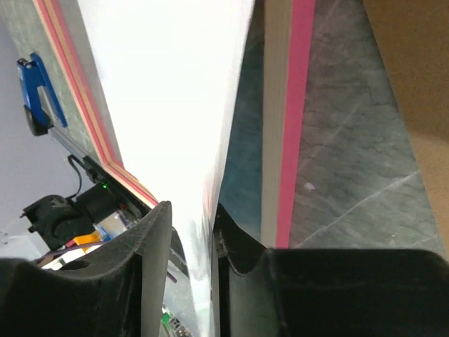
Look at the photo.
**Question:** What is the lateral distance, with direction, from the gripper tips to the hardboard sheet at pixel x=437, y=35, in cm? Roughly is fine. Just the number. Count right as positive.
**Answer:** 9

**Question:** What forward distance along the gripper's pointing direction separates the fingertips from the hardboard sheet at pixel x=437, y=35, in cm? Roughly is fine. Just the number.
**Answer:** 3

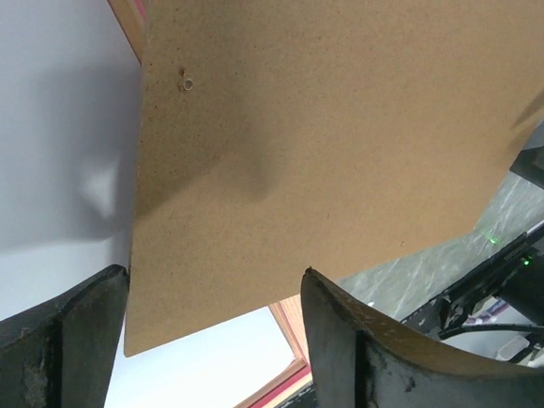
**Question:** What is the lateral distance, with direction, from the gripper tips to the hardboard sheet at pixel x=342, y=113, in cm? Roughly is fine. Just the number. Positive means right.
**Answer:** 5

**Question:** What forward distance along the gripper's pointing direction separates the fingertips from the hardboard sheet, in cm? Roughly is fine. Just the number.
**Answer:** 6

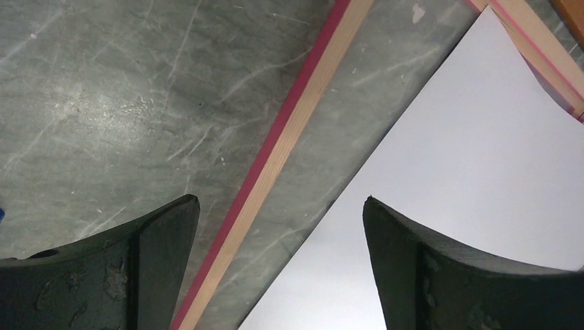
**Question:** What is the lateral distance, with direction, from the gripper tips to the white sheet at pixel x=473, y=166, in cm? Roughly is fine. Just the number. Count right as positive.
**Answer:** 21

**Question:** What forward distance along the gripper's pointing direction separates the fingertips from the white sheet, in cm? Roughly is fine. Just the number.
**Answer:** 13

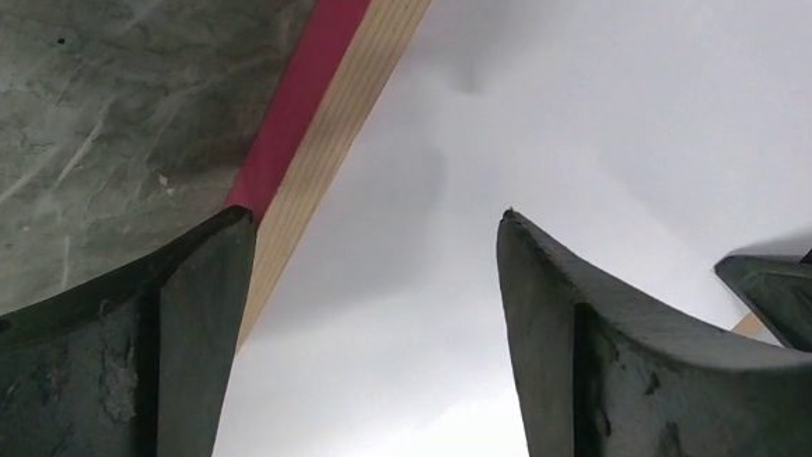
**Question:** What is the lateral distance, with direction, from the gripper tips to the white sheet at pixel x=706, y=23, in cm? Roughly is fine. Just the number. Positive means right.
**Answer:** 12

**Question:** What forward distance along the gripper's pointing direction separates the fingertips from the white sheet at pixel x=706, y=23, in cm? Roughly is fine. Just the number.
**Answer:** 9

